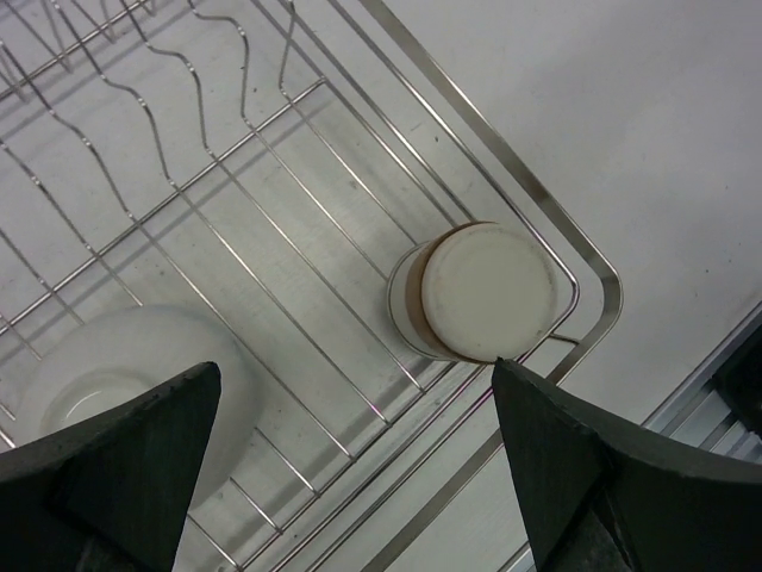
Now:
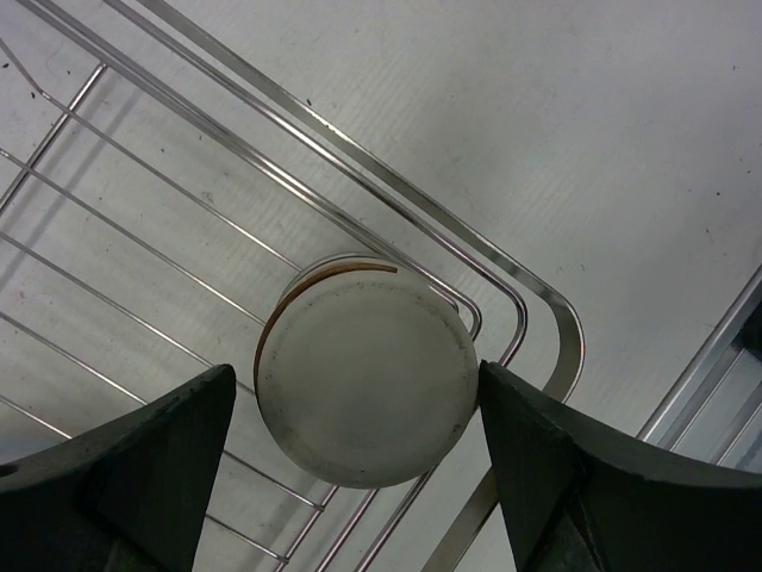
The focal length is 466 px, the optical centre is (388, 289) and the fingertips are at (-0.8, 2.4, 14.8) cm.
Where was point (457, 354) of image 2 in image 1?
[545, 283]
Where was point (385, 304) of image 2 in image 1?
[501, 242]
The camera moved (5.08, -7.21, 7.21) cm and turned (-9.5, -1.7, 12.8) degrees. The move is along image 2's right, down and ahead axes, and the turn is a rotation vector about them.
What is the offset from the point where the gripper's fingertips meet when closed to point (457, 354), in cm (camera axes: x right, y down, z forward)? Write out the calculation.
Same point in image 1: (545, 283)
Lens distortion: small
With the camera's turn undone = (545, 283) rotated by (9.5, 1.7, -12.8) degrees = (550, 167)
Shift in y = 167 − 354 = -187 px
Pixels from centre = 167 − 289 = -122 px
Depth = (focal length × move down − pixels from centre × move ahead) ÷ shift = (466 × (-7.21) − (-122) × 7.21) ÷ (-187) = (-3359.86 − (-879.62)) ÷ (-187) = -2480.24 ÷ (-187) = 13.3 cm
Right of the camera = (x − centre x) × depth ÷ focal length = (457 − 388) × 13.3 ÷ 466 = 2.0 cm
Down from the camera = (y − centre y) × depth ÷ focal length = (354 − 289) × 13.3 ÷ 466 = 1.9 cm
From the fingertips = (right, down, depth) − fingertips = (2.0, 1.9, 13.3) − (-0.8, 2.4, 14.8) = (2.8, -0.5, -1.5) cm
Between the fingers? maybe
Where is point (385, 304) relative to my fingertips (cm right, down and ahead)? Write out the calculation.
Same point in image 1: (501, 242)
Lens distortion: small
With the camera's turn undone = (501, 242) rotated by (9.5, 1.7, -12.8) degrees = (497, 135)
Shift in y = 135 − 304 = -169 px
Pixels from centre = 135 − 289 = -154 px
Depth = (focal length × move down − pixels from centre × move ahead) ÷ shift = (466 × (-7.21) − (-154) × 7.21) ÷ (-169) = (-3359.86 − (-1110.34)) ÷ (-169) = -2249.52 ÷ (-169) = 13.3 cm
Right of the camera = (x − centre x) × depth ÷ focal length = (385 − 388) × 13.3 ÷ 466 = -0.1 cm
Down from the camera = (y − centre y) × depth ÷ focal length = (304 − 289) × 13.3 ÷ 466 = 0.4 cm
From the fingertips = (right, down, depth) − fingertips = (-0.1, 0.4, 13.3) − (-0.8, 2.4, 14.8) = (0.7, -2.0, -1.5) cm
Between the fingers? no
